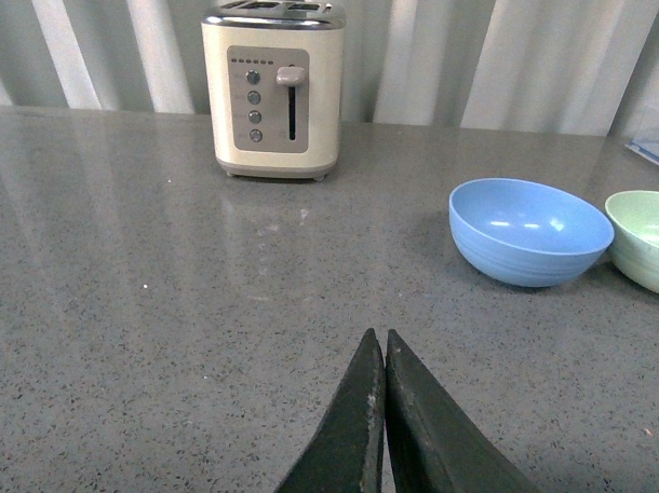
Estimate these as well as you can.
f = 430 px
(1) Am I right that the surface at x=594, y=215 is closer to the camera than the grey counter at x=152, y=345, or not?
Solution: No.
(2) Which would the camera see as farther away: the surface at x=146, y=67 or the surface at x=27, y=398? Answer in a sentence.
Solution: The surface at x=146, y=67, it's more distant.
(3) what's the real distance the surface at x=628, y=477 to the grey counter at x=152, y=345
Tell me briefly.
Solution: Looks like 29.8 centimetres.
(4) Depth of the surface at x=135, y=452 from the viewer? Answer in a sentence.
Solution: Its depth is about 23.0 centimetres.
(5) quick check: the surface at x=583, y=125 or the surface at x=628, y=477 closer to cam? Answer in a sentence.
Solution: That's the surface at x=628, y=477.
